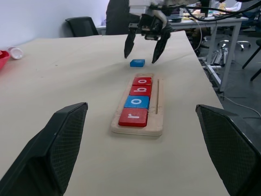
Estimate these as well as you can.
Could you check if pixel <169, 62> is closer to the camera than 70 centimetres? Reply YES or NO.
YES.
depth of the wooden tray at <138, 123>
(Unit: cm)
17.7
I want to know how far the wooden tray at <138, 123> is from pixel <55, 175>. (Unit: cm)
12.2
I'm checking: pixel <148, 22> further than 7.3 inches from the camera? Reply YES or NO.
YES.
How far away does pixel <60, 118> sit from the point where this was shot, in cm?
7.0
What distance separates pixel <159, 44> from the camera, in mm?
348
